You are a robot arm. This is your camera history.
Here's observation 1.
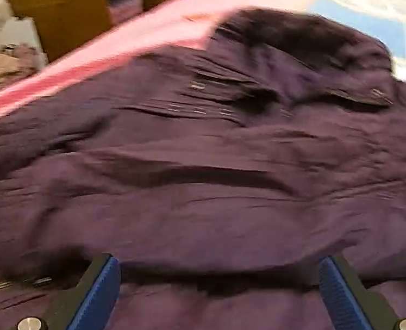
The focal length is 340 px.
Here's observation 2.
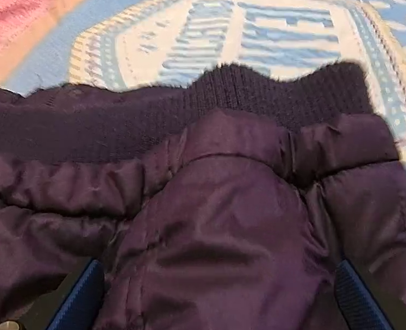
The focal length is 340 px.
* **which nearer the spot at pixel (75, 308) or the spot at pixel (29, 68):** the spot at pixel (75, 308)
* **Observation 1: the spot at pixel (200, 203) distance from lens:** 9.3in
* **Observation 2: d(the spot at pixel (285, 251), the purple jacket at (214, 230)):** 0.9in
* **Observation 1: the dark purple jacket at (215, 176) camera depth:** 9.9in
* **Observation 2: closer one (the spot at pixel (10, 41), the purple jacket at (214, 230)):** the purple jacket at (214, 230)
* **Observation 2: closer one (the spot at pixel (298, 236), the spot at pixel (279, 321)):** the spot at pixel (279, 321)
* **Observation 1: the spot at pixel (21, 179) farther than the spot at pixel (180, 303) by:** 3.1in
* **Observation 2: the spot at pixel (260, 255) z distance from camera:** 3.8in
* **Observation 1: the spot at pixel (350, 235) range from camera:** 8.2in
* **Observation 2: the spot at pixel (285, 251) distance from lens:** 3.9in
